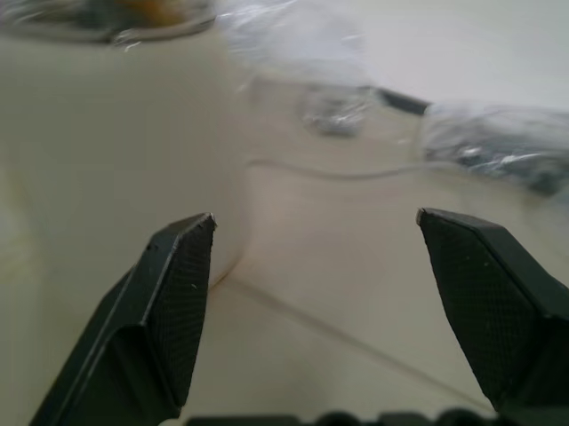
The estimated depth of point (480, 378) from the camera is 7.4 centimeters.
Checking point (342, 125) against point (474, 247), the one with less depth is point (474, 247).
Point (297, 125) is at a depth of 43.5 centimeters.
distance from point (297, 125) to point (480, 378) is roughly 38.9 centimeters
